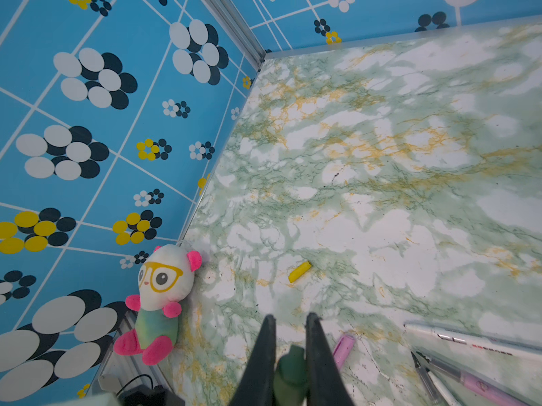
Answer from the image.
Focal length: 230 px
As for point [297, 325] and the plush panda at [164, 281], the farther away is the plush panda at [164, 281].
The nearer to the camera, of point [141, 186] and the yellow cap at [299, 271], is the yellow cap at [299, 271].
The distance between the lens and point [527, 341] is 20.6 centimetres.
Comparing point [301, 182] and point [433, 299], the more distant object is point [301, 182].
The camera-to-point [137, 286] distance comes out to 57.7 centimetres.
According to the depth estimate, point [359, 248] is 31.7 centimetres from the camera.
